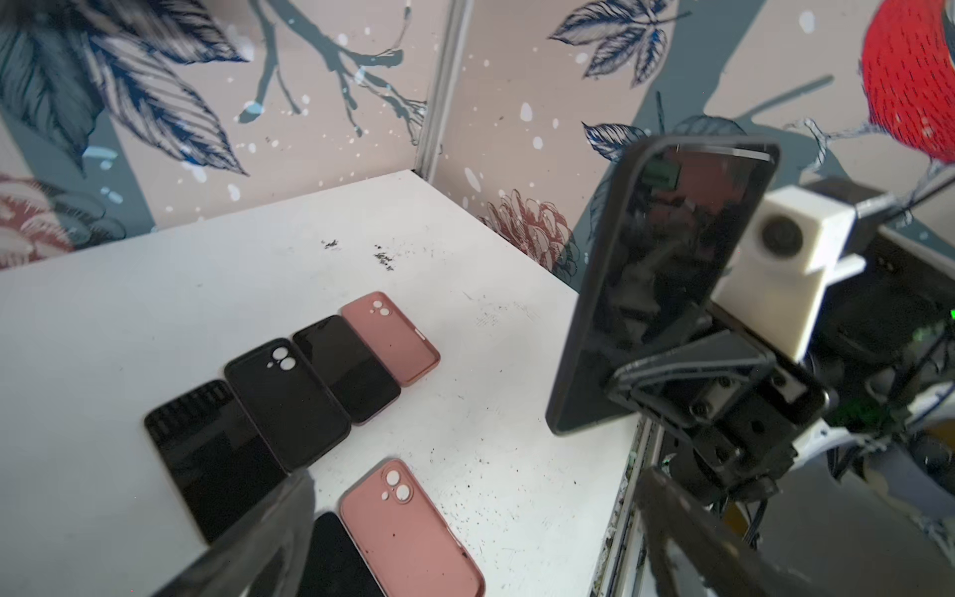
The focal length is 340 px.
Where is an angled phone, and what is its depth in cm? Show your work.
Pixel: (363, 386)
Opposite edges: (315, 323), (380, 410)
Span in the image = √((380 − 315)² + (410 − 323)²) = 109 px
Real span ≈ 14.4 cm
Depth = focal length × real span ÷ span in the image = 340 × 14.4 ÷ 109 = 44.9 cm
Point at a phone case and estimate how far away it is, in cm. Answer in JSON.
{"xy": [419, 562], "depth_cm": 32.3}
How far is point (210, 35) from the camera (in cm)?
43.9
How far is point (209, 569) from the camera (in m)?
0.061
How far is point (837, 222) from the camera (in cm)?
14.5
